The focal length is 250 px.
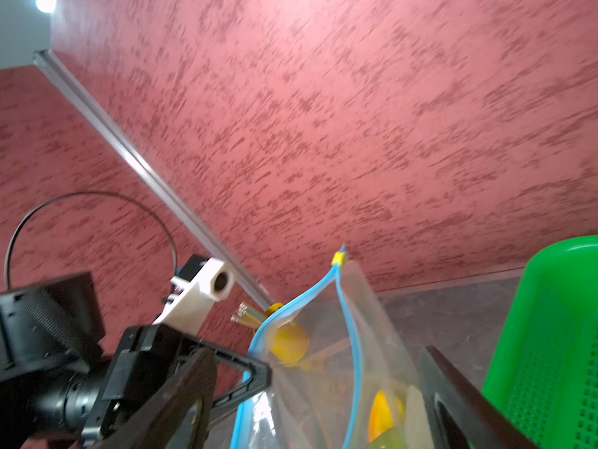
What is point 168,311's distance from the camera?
0.24 m

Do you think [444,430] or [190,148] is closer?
[444,430]

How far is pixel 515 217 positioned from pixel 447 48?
0.27 metres

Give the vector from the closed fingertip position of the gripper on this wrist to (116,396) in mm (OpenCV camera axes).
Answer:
(-126, 56, 80)

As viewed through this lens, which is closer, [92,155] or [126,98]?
[126,98]

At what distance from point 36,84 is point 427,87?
91.6 centimetres

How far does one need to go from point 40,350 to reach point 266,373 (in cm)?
17.2

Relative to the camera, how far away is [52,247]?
0.62 meters

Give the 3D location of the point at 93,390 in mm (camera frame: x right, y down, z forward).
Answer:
(-154, 117, 205)

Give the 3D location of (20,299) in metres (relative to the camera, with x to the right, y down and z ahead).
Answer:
(-0.205, 0.052, 0.204)

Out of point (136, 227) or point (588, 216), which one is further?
point (136, 227)

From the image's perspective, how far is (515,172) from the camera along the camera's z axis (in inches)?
13.94

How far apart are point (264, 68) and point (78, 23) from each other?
0.48m

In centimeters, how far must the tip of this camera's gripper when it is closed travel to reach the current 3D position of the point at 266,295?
85.4

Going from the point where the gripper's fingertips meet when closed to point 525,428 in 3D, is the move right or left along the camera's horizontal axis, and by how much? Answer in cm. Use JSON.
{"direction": "right", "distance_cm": 22.7}

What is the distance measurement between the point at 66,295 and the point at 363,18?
0.44 metres

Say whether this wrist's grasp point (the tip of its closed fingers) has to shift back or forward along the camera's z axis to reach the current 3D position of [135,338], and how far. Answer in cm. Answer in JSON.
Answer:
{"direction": "forward", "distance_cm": 10.1}

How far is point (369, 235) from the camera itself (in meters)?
0.55

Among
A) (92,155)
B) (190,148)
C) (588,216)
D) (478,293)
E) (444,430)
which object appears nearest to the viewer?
(444,430)

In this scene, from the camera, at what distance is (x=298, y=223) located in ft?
2.07

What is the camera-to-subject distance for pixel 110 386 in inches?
7.07

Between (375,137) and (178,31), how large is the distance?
407mm

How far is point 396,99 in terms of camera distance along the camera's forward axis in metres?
0.37

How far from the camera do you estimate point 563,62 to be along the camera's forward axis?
0.890 feet

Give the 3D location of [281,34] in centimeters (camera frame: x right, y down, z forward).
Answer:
(-2.7, -28.1, 39.7)

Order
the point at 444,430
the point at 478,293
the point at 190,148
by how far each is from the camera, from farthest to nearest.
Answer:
the point at 190,148 → the point at 478,293 → the point at 444,430

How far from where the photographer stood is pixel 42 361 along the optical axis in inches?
8.19
